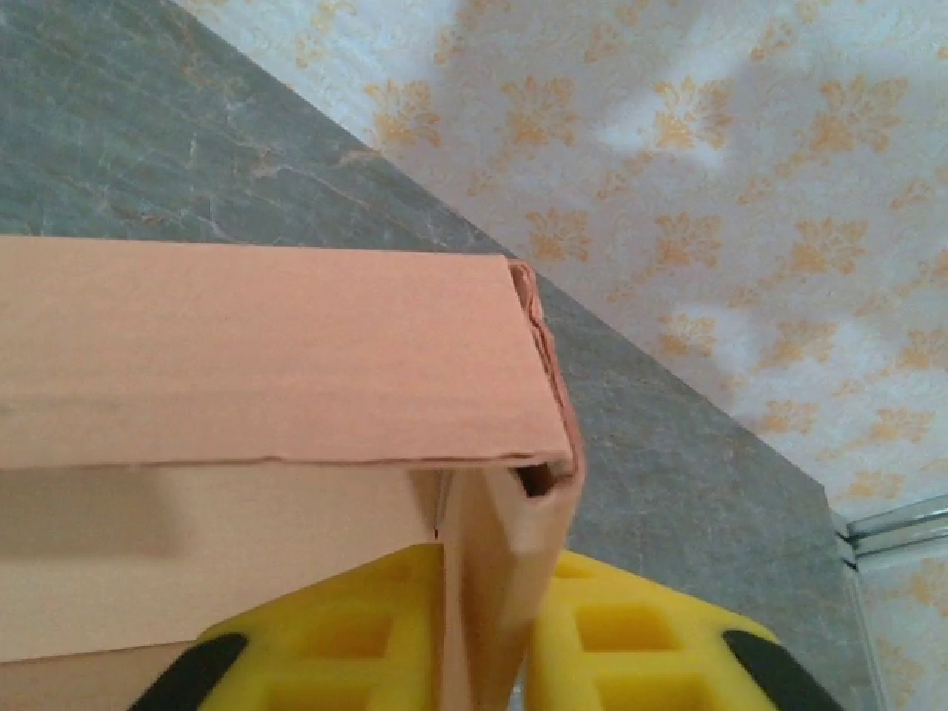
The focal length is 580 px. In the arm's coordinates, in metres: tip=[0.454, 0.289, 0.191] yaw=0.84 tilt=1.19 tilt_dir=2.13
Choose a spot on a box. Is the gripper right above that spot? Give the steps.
Box: pixel (239, 422)
Going straight down, the gripper lands at: (212, 687)
Offset right in the image ≈ -0.045 m (as if seen from straight overhead; perspective puts the point's pixel right of the landing spot)
Offset up in the image ≈ 0.000 m
Image right, in the arm's axes = (cos(yaw), sin(yaw)) = (cos(0.84), sin(0.84)) = (0.667, 0.745)
Image up, in the arm's axes = (-sin(yaw), cos(yaw)) = (-0.745, 0.667)
Move = offset right × image right + offset up × image up = -0.045 × (0.667, 0.745) + 0.000 × (-0.745, 0.667) = (-0.030, -0.034) m
New position = tip + move = (0.454, 0.289) + (-0.030, -0.034) = (0.424, 0.255) m
Length of the move = √((-0.030)² + (-0.034)²) = 0.045 m
Lined up (within 0.02 m)? 0.045 ≥ 0.02, so no
